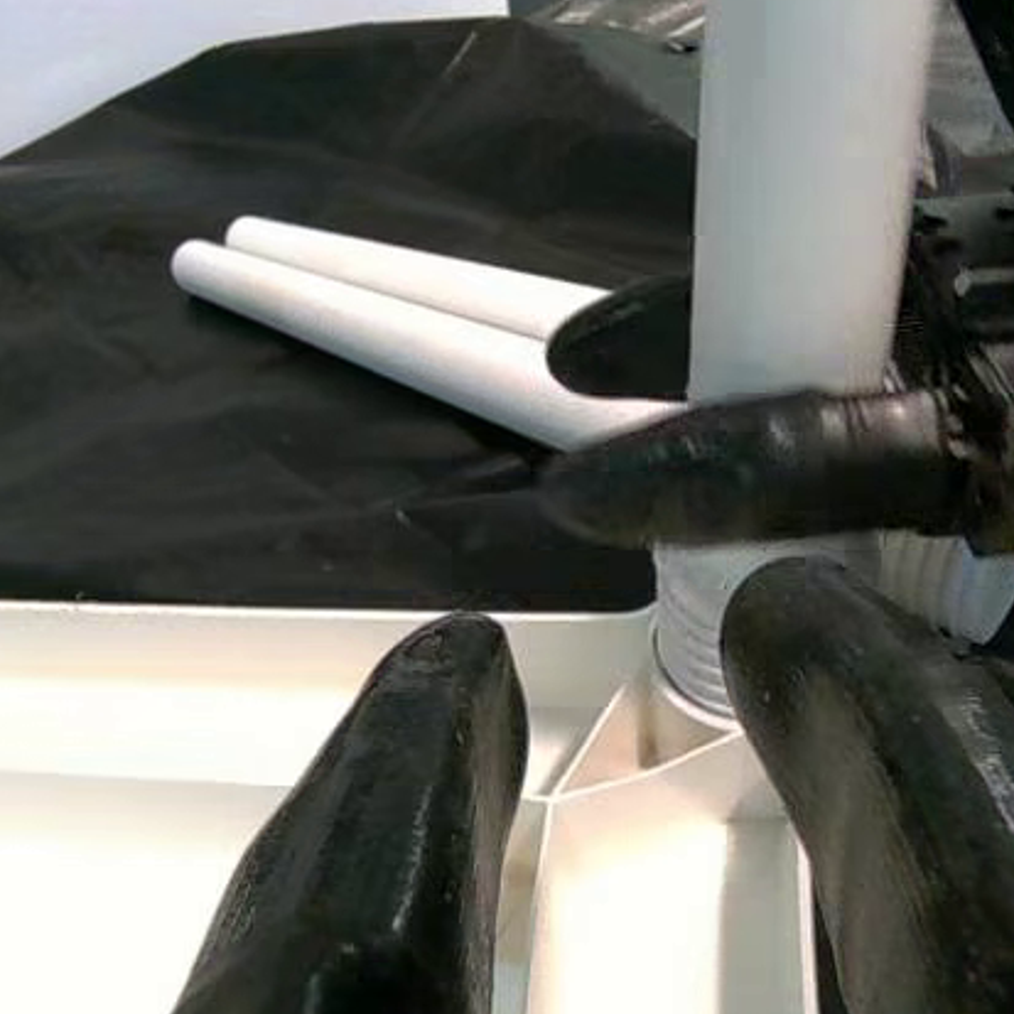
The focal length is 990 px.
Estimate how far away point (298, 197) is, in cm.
45.9
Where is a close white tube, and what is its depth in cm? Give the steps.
Location: (489, 374)
Edge pixels: (403, 382), (433, 309)
Size in pixels = sqrt((433 - 403)^2 + (382 - 309)^2) = 79 px
Actual size ≈ 2.8 cm
Distance = focal length * actual size / size in pixels = 990 * 2.8 / 79 = 35.1 cm
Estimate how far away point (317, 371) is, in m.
0.36
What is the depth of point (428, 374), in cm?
34.0
